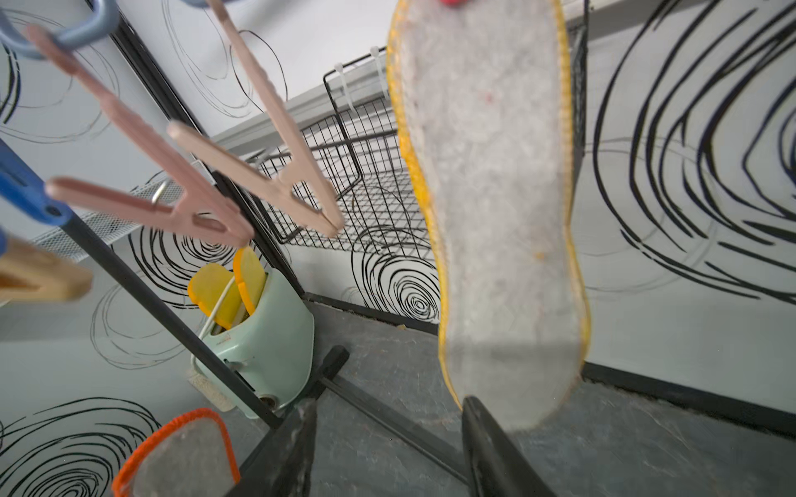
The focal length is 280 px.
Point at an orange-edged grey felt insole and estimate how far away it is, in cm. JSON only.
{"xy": [476, 57], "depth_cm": 9.3}
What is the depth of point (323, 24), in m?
0.331
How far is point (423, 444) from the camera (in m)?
0.367
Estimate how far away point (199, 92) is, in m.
0.550
